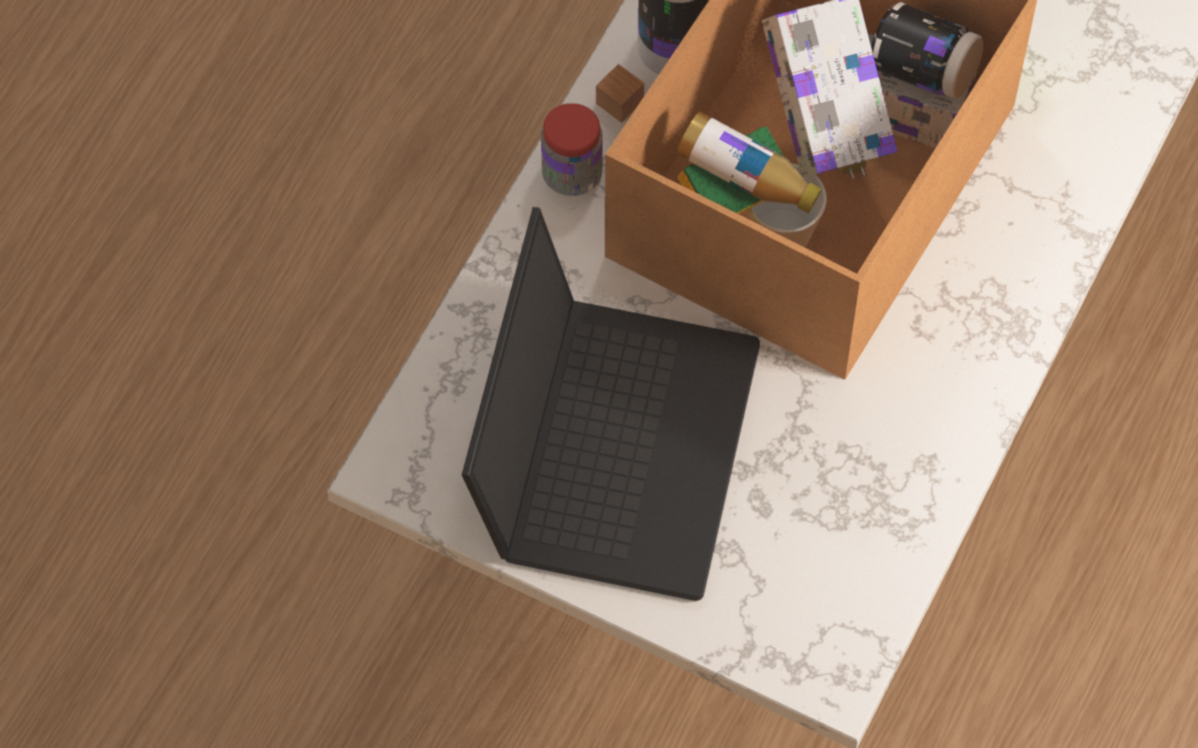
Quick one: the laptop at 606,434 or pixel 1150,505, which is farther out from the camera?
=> Pixel 1150,505
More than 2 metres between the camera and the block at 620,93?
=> Yes
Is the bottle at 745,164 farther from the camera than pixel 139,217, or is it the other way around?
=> Pixel 139,217
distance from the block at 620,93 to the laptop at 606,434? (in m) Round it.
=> 0.4 metres
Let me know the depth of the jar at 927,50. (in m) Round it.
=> 3.6 metres
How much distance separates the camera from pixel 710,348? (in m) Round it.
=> 3.6 metres
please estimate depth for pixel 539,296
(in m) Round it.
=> 3.5 metres
